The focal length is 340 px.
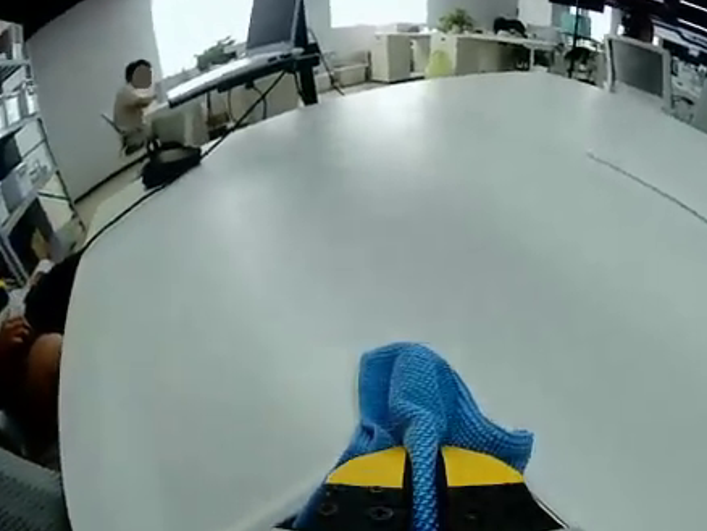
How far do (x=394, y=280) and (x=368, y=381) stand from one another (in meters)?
0.076

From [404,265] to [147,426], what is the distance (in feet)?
0.604

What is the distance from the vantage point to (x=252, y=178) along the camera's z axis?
0.363 m

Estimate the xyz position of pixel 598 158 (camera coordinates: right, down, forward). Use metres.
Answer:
(0.279, -0.135, 0.312)

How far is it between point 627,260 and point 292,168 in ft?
1.073

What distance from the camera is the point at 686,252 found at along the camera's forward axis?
178 mm

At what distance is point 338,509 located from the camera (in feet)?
0.213

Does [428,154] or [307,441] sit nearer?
[307,441]

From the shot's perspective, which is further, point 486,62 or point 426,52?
point 426,52

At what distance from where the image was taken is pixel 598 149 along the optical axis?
335mm

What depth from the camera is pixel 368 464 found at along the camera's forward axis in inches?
3.41

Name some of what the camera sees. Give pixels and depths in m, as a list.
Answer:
- cloth (420, 413): 0.108 m

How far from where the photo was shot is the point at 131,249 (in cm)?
30.5

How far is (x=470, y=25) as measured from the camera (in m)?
3.304

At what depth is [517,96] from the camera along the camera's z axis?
54.7 centimetres

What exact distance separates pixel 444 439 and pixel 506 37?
416.2cm

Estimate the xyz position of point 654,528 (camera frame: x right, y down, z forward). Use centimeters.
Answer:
(11.8, 10.7, 6.4)

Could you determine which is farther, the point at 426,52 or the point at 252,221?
the point at 426,52
